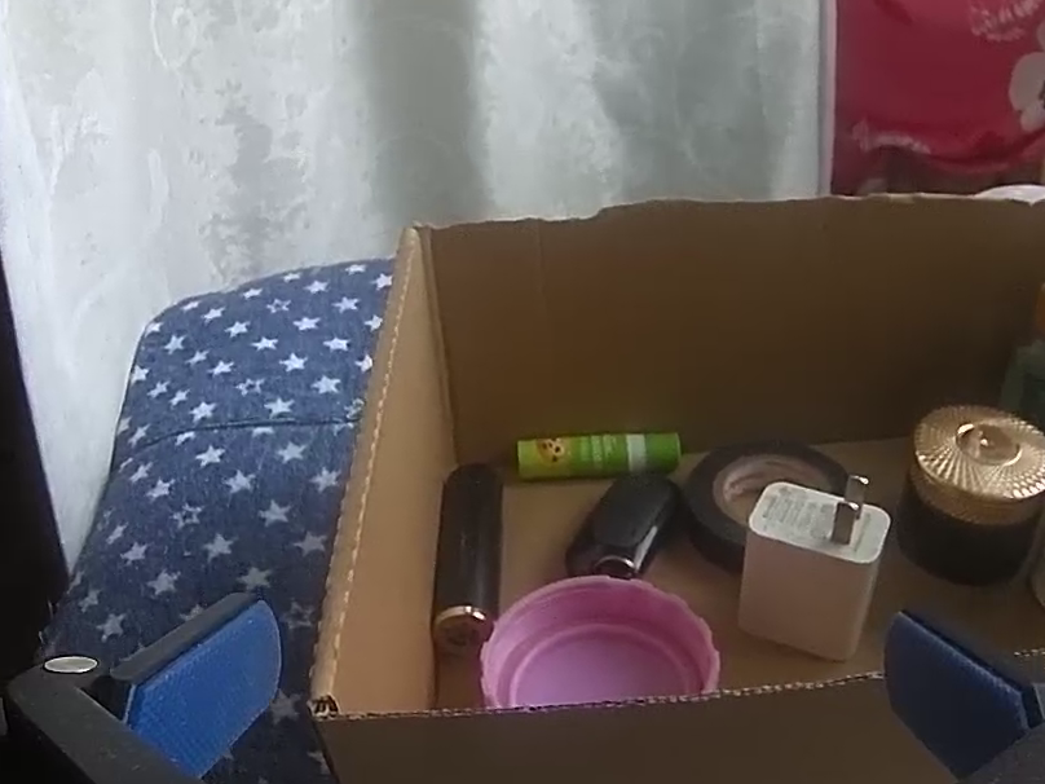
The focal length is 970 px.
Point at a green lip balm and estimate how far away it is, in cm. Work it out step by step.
Pixel: (568, 454)
Opposite edges: (516, 459), (679, 451)
Apparent size = sqrt((679 - 516)**2 + (459 - 451)**2) = 163 px
Real size ~ 6.4 cm
Distance from the camera = focal length * real size / apparent size = 970 * 6.4 / 163 = 38.1 cm
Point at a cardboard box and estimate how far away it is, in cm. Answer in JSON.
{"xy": [827, 326], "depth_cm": 36.9}
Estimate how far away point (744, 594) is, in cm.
30.5
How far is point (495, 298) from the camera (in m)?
0.356
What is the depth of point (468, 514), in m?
0.343
